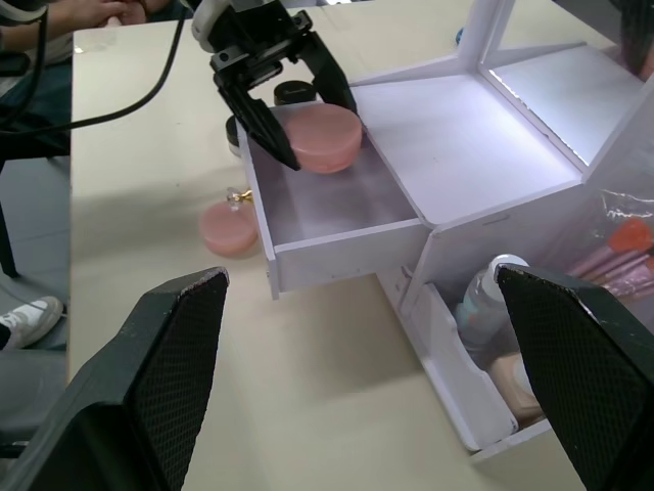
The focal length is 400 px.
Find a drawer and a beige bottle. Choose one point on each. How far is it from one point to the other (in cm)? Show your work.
Drawer: pixel (317, 244), depth ~ 23.4 cm
Beige bottle: pixel (507, 372), depth ~ 24.2 cm
Difference in the image plane ~ 13.8 cm
Depth difference = 24.2 - 23.4 = 0.8 cm
Straight-line distance = sqrt(difference in the image plane**2 + depth difference**2) = sqrt(13.8**2 + 0.8**2) = 13.8 cm
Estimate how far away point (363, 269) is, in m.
0.269
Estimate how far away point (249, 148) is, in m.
0.314
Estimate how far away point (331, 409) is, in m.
0.291
